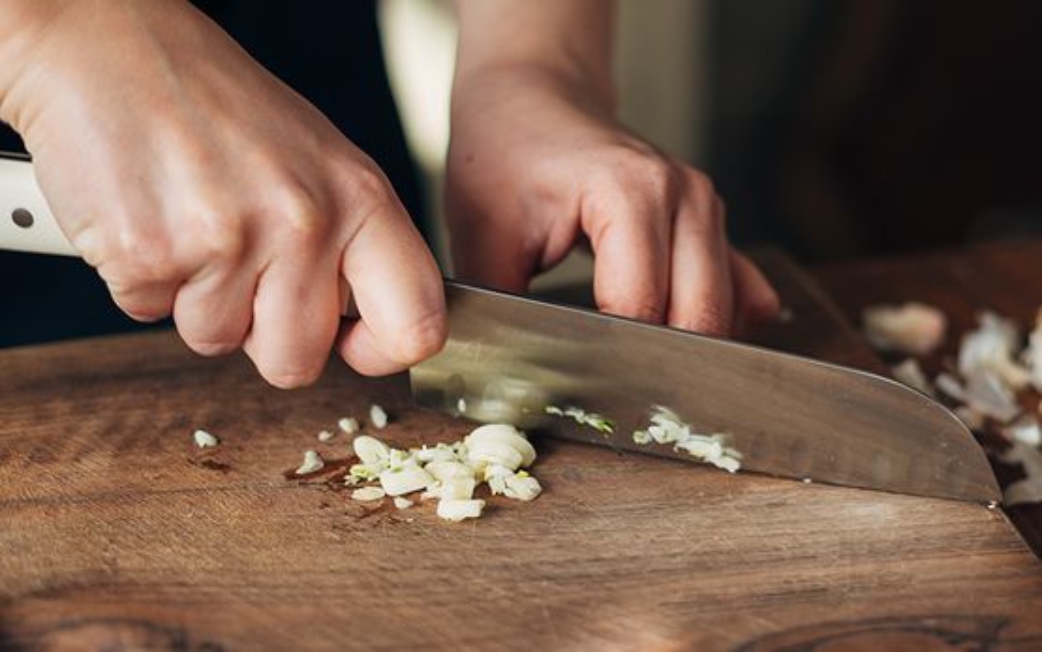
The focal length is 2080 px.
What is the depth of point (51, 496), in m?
0.58
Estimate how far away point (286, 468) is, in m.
0.59
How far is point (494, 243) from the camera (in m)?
0.64
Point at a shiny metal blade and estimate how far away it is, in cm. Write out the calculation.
Location: (699, 389)
Opposite edges: (451, 344), (986, 463)
Apparent size = sqrt((986 - 451)**2 + (463 - 344)**2) = 548 px
True size ~ 15.5 cm
Depth = focal length * true size / apparent size = 2080 * 15.5 / 548 = 58.8 cm
